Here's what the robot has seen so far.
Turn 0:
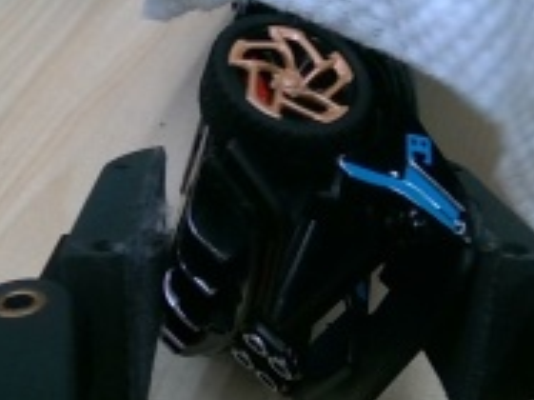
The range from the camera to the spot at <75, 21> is 198 millimeters.
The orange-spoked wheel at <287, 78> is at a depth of 83 millimeters.
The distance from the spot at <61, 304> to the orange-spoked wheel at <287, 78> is 41 millimeters.
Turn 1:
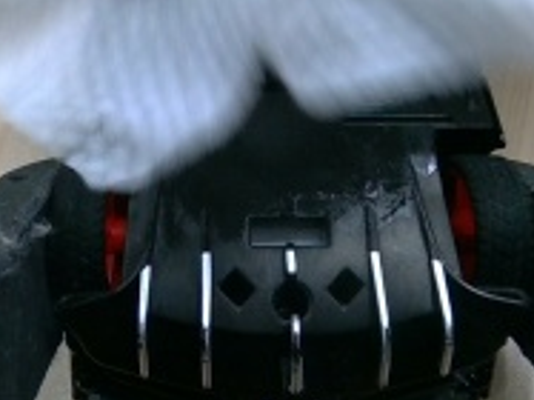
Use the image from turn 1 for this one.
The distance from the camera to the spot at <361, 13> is 78 millimeters.
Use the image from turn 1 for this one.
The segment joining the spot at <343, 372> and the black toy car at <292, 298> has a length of 10 millimeters.
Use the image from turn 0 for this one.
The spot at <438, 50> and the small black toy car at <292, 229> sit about 38 millimeters from each other.
